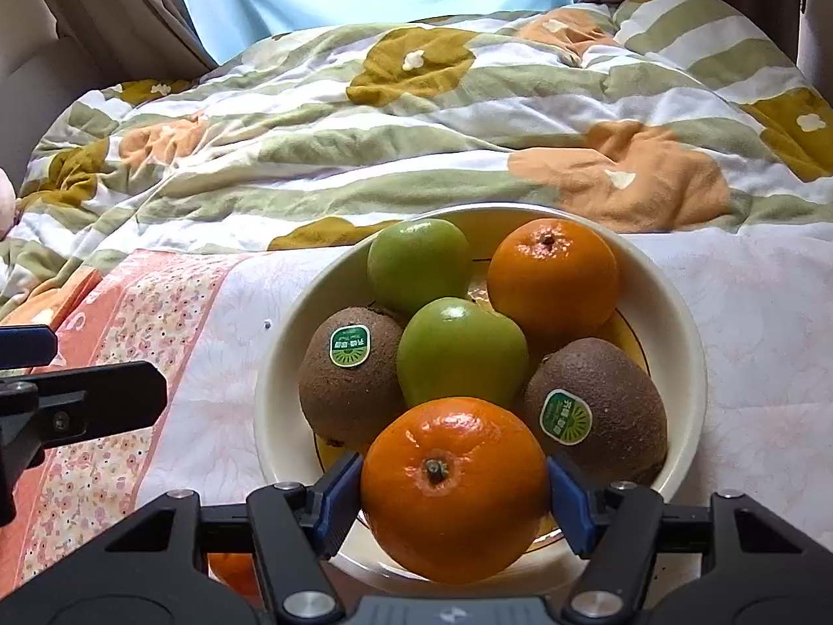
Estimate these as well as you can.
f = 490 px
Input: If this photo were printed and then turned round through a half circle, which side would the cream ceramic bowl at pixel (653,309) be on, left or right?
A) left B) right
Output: A)
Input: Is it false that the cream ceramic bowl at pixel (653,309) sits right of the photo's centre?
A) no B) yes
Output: A)
